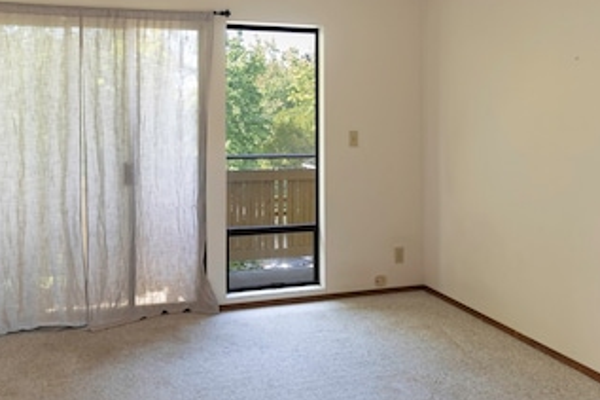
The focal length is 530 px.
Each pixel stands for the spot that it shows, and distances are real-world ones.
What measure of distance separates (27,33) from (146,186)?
125 centimetres

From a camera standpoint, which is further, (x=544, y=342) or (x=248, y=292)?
(x=248, y=292)

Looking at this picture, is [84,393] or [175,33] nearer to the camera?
[84,393]

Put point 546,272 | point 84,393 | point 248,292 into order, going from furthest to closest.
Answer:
1. point 248,292
2. point 546,272
3. point 84,393

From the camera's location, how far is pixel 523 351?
332 cm

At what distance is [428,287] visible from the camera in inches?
175

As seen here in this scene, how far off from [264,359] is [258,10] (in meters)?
2.32

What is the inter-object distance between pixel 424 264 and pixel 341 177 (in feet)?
3.34

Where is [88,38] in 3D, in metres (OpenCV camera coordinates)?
(-1.39, -1.05, 3.27)

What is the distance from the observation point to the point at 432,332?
3.57 meters

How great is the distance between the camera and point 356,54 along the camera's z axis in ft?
13.1

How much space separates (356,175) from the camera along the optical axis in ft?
13.6

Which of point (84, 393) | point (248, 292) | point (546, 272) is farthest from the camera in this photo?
point (248, 292)

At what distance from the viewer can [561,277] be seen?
3178 mm

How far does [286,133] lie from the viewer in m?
4.15

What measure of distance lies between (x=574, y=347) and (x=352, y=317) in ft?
4.28

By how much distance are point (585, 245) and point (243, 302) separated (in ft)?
7.20

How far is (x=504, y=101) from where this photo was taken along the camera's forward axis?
11.4 ft

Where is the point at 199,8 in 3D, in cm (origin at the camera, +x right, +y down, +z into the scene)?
(-71, -134, 353)

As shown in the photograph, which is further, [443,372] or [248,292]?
[248,292]

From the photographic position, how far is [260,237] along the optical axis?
164 inches

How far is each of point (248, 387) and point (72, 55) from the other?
2262 millimetres

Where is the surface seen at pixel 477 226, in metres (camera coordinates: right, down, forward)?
(1.22, 0.16, 3.83)
